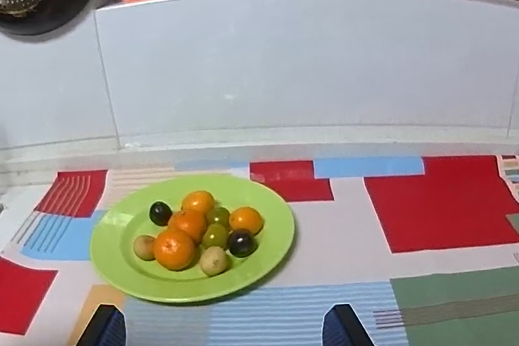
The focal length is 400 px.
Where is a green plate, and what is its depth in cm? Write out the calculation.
Position in the image: (121, 268)
Edge pixels: (91, 241), (293, 236)
Span in the image = √((293 - 91)² + (241 - 236)²) = 202 px
Actual span ≈ 21.6 cm
Distance from the camera = focal length · actual span / span in the image = 400 · 21.6 / 202 = 42.8 cm
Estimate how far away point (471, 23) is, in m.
0.422
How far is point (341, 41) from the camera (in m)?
0.463
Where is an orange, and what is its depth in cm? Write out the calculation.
Position in the image: (176, 250)
Edge pixels: (159, 235), (189, 265)
Span in the image = √((189 - 159)² + (265 - 235)²) = 42 px
Actual span ≈ 4.2 cm
Distance from the camera = focal length · actual span / span in the image = 400 · 4.2 / 42 = 40.0 cm
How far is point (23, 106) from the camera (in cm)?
54.8
